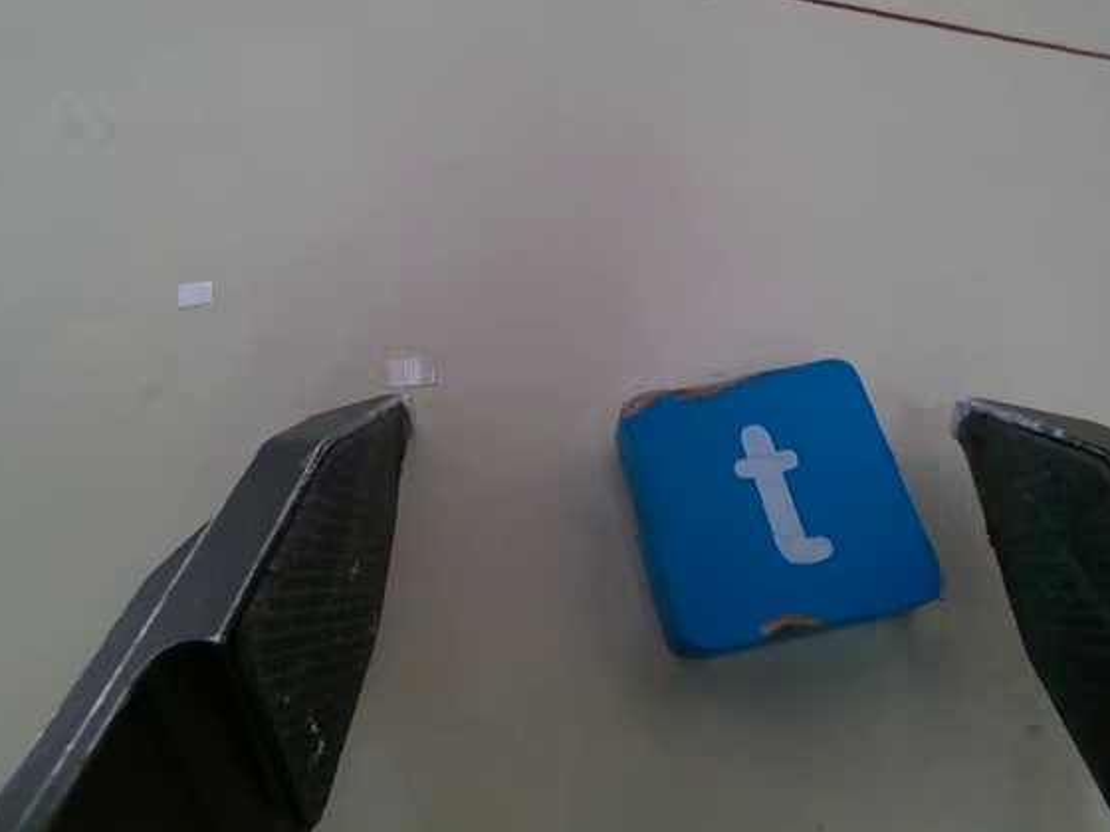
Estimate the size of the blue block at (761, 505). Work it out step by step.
Actual size ≈ 3.3 cm
Opposite edges: (642, 533), (898, 474)
Size in the image = √((898 − 642)² + (533 − 474)²) = 263 px
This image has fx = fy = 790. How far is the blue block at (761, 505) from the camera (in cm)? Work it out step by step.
Distance = focal length × actual size / size in the image = 790 × 3.3 / 263 = 9.9 cm
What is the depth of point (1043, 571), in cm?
7.8
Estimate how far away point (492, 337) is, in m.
0.114
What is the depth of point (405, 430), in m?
0.102
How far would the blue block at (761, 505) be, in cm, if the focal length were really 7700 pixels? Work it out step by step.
Distance = focal length × actual size / size in the image = 7700 × 3.3 / 263 = 96.6 cm
